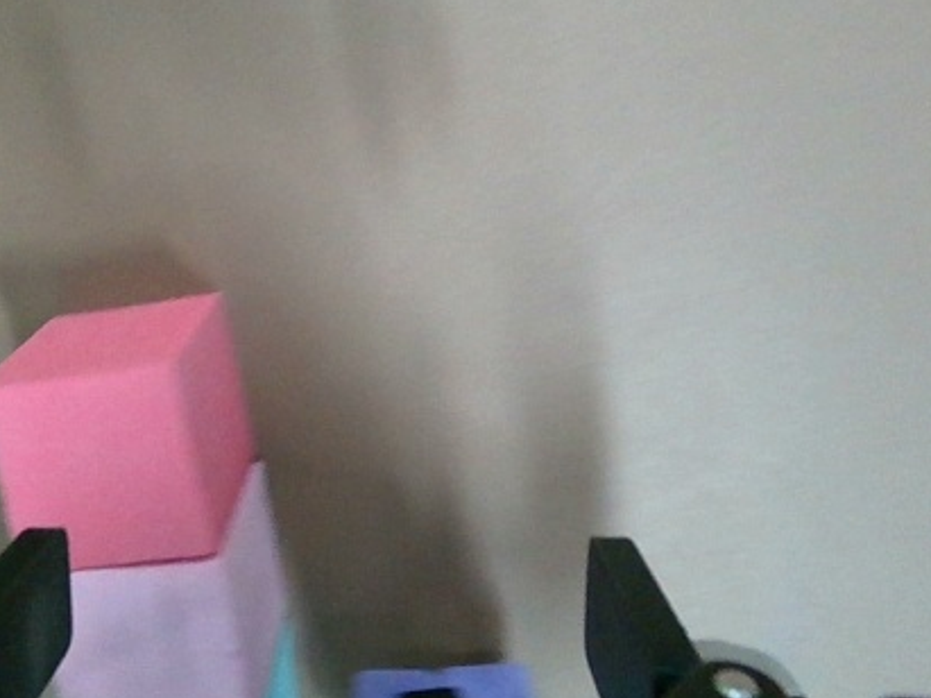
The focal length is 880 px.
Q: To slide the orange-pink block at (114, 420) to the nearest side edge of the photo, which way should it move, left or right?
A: left
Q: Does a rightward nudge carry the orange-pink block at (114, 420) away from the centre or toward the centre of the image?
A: toward the centre
